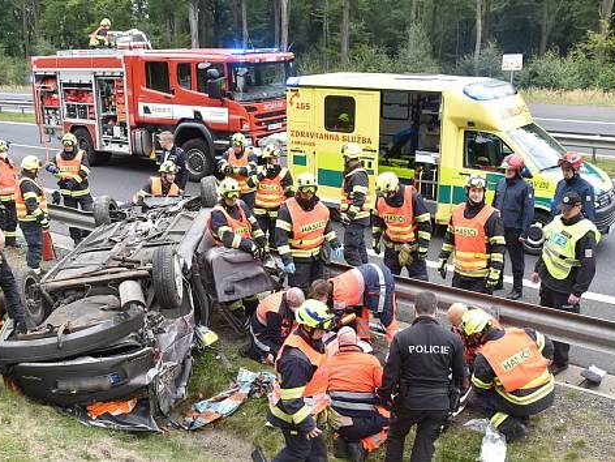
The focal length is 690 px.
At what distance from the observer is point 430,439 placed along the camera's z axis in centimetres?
468

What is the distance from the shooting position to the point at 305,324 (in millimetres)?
4456

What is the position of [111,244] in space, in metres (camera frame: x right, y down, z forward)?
(-1.98, 0.14, 6.89)

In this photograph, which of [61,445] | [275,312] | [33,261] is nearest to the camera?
[61,445]

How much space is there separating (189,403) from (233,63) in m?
9.42

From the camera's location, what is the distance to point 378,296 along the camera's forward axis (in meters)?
5.84

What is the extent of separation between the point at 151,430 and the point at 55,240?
5668 mm

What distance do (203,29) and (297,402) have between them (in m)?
55.3

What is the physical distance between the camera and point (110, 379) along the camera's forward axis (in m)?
5.01

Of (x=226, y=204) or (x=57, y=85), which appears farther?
(x=57, y=85)

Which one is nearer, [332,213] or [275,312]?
[275,312]

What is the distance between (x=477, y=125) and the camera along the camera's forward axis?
378 inches

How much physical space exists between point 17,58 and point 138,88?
50125 mm

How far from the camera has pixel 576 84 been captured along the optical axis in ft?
101

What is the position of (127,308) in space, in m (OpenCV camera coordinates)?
(-1.38, 0.59, 5.22)

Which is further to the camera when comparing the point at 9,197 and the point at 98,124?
the point at 98,124

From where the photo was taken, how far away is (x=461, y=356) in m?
4.60

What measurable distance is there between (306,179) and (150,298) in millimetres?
1999

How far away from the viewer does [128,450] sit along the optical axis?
189 inches

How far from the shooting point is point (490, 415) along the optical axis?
5079 millimetres

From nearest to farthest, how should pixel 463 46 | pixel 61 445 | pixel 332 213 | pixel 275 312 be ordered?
pixel 61 445, pixel 275 312, pixel 332 213, pixel 463 46

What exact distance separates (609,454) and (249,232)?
3.84 meters

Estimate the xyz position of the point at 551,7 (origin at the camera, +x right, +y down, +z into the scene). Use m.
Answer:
(16.52, -15.15, 47.86)
